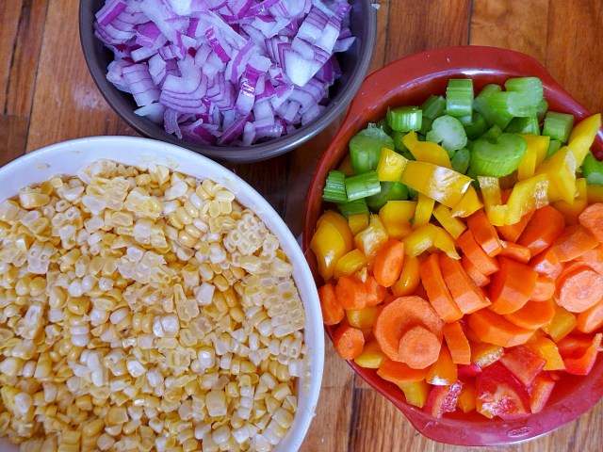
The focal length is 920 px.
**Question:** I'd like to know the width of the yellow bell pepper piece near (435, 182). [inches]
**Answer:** 0.6 inches

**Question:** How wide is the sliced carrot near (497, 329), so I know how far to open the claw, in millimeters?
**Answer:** 13 millimeters

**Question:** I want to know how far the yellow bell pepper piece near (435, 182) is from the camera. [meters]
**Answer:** 0.421 meters

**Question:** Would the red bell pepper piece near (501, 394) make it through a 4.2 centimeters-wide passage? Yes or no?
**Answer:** yes

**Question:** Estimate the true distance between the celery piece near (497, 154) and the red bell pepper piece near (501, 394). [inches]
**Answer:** 4.4 inches

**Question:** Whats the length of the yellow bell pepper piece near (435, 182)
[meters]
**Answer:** 0.030 meters

